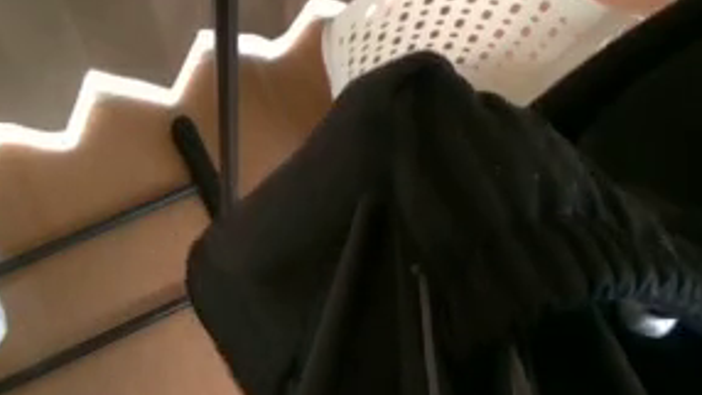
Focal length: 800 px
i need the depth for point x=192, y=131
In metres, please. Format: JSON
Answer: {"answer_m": 1.36}
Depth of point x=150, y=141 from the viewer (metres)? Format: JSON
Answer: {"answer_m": 1.37}
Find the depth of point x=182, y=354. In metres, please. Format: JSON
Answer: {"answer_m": 1.27}
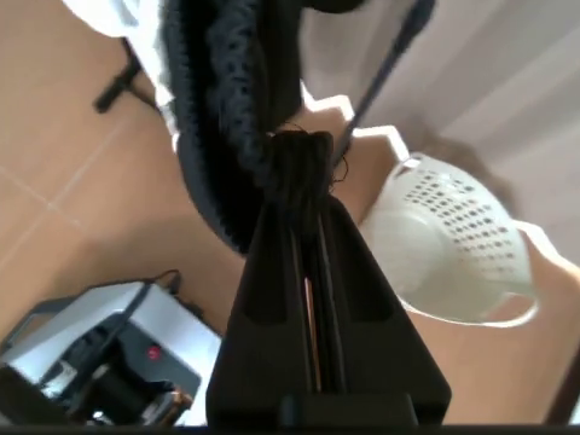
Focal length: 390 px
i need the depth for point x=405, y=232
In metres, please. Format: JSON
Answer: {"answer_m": 1.39}
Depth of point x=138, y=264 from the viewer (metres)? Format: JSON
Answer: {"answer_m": 1.28}
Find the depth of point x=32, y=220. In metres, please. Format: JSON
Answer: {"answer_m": 1.24}
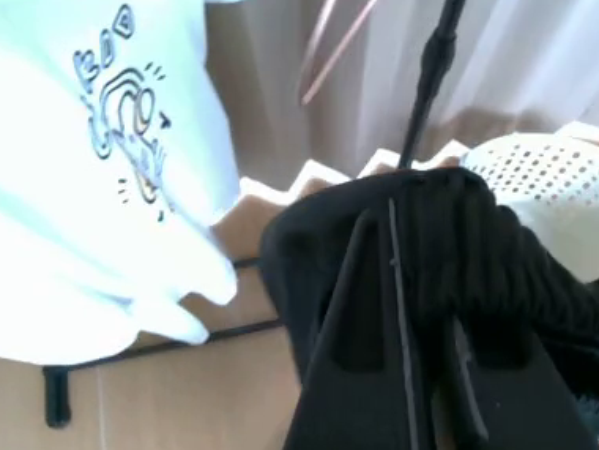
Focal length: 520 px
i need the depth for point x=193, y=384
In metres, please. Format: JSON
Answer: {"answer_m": 1.25}
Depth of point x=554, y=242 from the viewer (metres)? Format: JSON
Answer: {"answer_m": 1.34}
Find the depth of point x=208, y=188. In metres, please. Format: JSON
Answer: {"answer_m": 0.90}
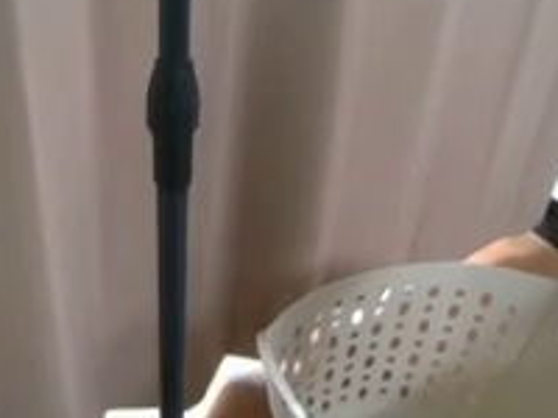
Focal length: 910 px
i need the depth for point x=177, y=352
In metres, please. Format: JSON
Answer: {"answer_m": 0.77}
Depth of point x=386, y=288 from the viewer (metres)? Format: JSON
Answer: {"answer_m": 1.29}
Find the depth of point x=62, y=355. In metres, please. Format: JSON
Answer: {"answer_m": 1.09}
